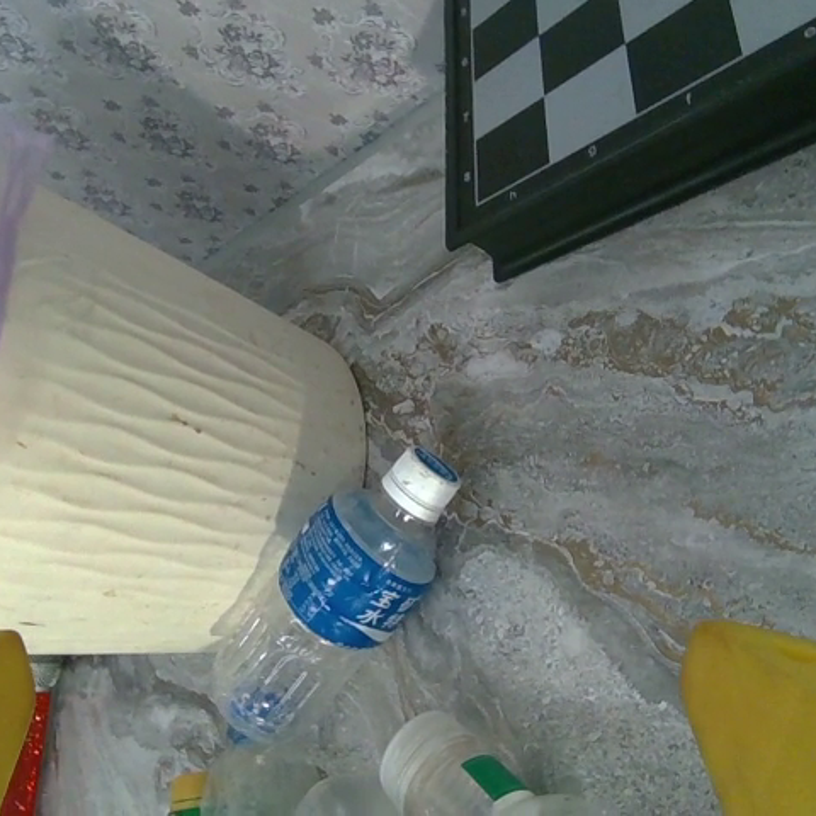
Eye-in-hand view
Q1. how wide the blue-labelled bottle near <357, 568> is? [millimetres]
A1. 60

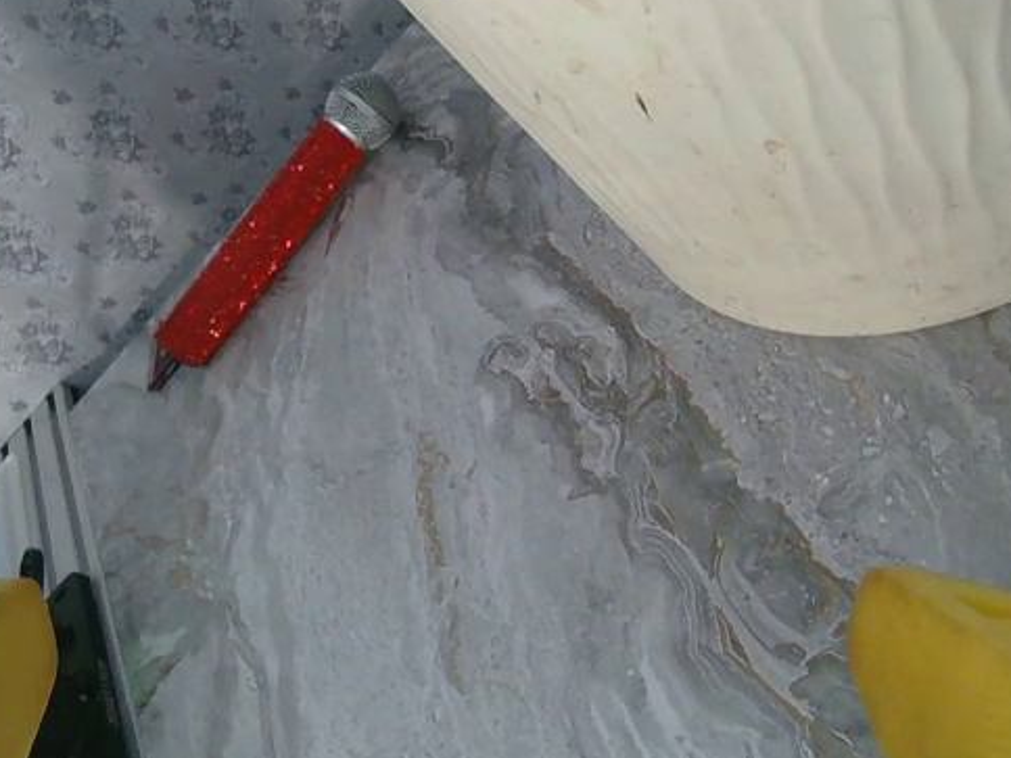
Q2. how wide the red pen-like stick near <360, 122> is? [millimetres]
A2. 40

